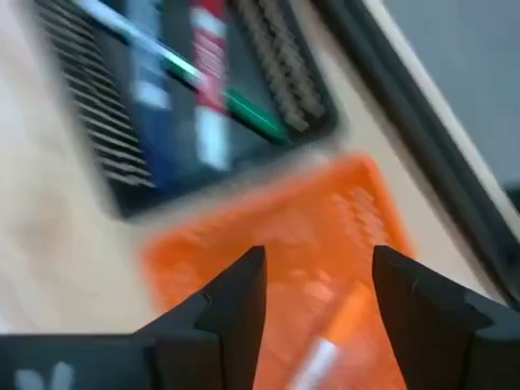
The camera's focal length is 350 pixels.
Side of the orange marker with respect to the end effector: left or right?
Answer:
Right.
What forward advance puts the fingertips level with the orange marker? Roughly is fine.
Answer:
Approximately 7 centimeters.
